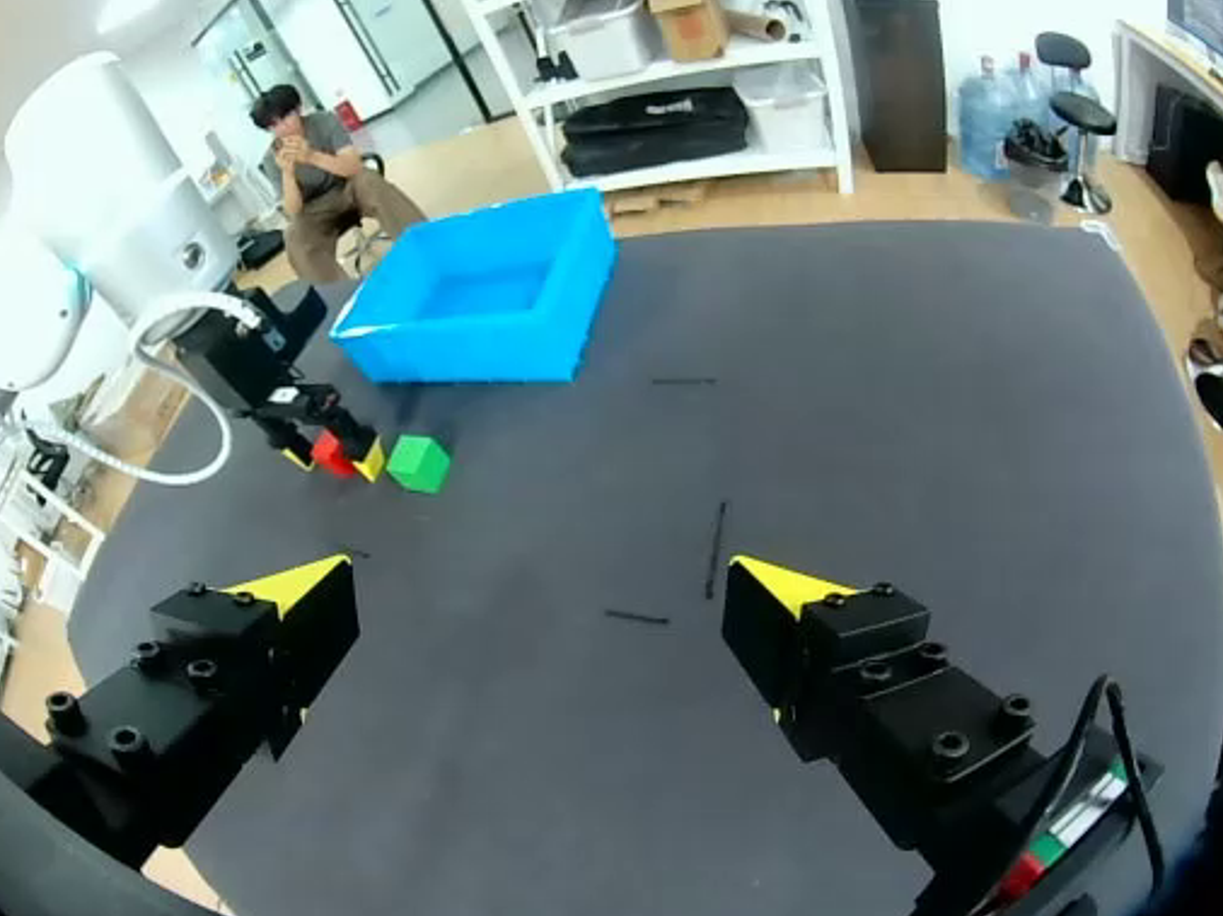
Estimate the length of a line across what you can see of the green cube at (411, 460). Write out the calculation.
Physical size ~ 4.3 cm
Endpoints: (392, 452), (445, 475)
Size in the image = sqrt((445 - 392)**2 + (475 - 452)**2) = 58 px
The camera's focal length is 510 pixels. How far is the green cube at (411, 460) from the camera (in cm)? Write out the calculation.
Distance = focal length * physical size / size in the image = 510 * 4.3 / 58 = 37.8 cm
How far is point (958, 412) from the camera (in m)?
0.243
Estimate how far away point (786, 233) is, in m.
0.406
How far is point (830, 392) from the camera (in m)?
0.294
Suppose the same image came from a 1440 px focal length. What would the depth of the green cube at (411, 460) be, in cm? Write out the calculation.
Distance = focal length * physical size / size in the image = 1440 * 4.3 / 58 = 106.8 cm
